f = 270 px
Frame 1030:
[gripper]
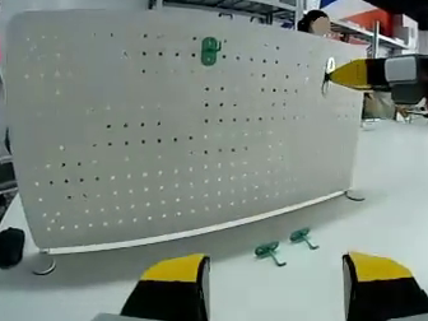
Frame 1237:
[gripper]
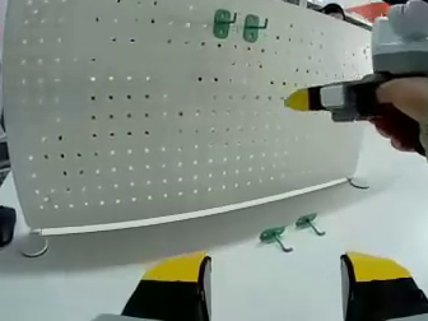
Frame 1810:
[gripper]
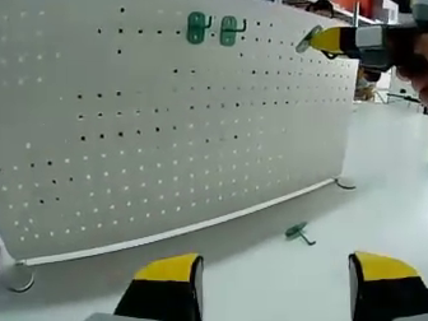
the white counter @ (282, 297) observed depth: 30.8cm
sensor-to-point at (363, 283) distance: 7.9cm
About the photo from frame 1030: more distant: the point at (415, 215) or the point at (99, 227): the point at (415, 215)
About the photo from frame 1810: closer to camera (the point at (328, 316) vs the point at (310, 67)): the point at (328, 316)
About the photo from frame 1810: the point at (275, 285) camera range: 32.8cm
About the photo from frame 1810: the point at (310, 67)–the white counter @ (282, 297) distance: 38.7cm
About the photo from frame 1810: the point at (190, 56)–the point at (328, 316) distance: 37.7cm
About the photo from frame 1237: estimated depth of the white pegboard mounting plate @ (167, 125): 38.7cm
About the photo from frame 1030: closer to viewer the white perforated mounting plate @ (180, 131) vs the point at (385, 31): the white perforated mounting plate @ (180, 131)
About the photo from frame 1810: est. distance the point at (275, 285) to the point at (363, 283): 28.0cm
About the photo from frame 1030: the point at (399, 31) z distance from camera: 370.8cm
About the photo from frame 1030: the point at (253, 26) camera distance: 40.4cm
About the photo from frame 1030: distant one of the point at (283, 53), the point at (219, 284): the point at (283, 53)
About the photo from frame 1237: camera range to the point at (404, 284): 6.7cm
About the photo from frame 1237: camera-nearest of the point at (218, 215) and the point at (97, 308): the point at (97, 308)
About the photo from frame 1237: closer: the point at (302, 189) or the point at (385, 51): the point at (385, 51)
